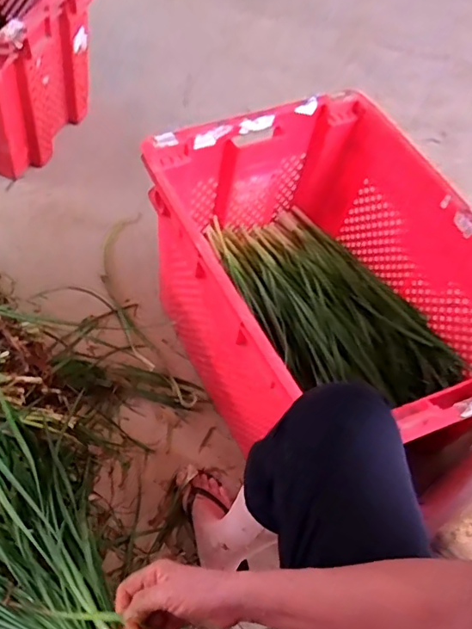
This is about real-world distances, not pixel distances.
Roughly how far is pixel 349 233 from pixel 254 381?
18.99 inches

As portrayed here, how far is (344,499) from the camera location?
1.486ft

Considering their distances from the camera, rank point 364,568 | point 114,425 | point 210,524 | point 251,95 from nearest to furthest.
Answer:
point 364,568
point 210,524
point 114,425
point 251,95

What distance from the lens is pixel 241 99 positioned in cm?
159.9

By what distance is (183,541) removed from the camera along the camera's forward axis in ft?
2.655

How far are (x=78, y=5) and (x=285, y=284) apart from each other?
702 millimetres

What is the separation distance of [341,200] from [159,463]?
61.7 centimetres

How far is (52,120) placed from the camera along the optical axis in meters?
1.252

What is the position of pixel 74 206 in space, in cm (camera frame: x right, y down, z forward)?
(-39.0, -23.2, 127.6)

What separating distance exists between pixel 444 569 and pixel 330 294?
66.3 centimetres

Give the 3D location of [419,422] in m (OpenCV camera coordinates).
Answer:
(0.222, 0.143, 0.658)

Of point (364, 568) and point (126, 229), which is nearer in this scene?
point (364, 568)

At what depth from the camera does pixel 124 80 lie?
146.2 cm

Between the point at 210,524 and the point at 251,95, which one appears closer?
the point at 210,524

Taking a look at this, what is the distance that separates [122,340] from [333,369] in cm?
40.8

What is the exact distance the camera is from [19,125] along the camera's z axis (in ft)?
3.827

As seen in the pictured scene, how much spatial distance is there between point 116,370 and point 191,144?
394mm

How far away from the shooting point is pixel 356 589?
38.7 cm

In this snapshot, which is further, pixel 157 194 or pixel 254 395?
pixel 157 194

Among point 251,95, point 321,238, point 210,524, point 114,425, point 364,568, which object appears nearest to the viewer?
point 364,568

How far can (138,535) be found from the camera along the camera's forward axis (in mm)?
796

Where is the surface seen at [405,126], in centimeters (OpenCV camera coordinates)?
(48.6, -51.2, 188.3)

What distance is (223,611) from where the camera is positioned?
38.1cm
